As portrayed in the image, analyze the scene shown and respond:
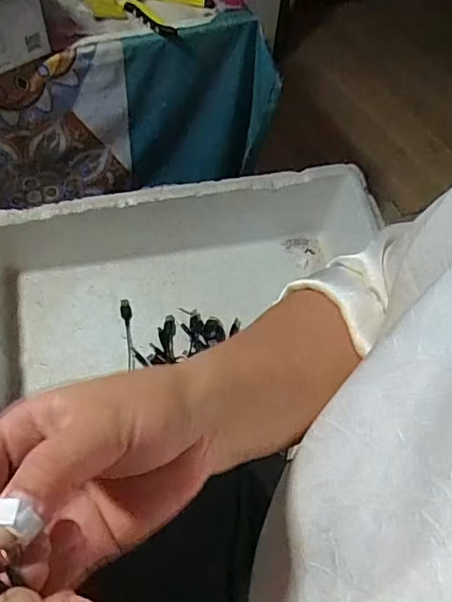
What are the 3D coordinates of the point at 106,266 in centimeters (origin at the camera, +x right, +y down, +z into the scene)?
(-19.4, -5.5, 86.7)

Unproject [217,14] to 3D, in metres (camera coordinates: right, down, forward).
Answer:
(-0.015, -0.391, 0.750)

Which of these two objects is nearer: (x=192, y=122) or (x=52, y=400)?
(x=52, y=400)

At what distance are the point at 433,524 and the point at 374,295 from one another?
0.520ft

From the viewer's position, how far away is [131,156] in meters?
0.833

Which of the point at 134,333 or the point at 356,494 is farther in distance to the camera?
the point at 134,333

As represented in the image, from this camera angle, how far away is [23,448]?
0.736 feet

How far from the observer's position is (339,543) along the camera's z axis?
0.877 feet

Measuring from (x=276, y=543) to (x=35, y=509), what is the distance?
0.526 feet

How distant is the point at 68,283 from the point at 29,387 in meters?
0.174

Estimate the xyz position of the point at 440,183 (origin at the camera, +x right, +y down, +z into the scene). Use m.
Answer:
(0.515, -0.288, 1.410)

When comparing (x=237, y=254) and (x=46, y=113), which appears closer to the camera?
(x=46, y=113)

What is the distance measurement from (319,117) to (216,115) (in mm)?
644

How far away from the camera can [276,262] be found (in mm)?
912

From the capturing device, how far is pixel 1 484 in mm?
214

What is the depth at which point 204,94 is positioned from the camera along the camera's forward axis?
2.612 feet

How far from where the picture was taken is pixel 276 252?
0.918 m

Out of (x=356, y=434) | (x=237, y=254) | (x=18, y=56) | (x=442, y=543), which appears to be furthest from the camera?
(x=237, y=254)

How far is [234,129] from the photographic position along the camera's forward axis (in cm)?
85.7

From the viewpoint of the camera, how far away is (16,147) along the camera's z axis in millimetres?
737

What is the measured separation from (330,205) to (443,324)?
60.5cm

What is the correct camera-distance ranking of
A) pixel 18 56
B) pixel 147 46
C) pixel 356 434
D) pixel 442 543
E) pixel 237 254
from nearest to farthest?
pixel 442 543, pixel 356 434, pixel 18 56, pixel 147 46, pixel 237 254

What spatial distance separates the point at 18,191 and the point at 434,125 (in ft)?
3.422
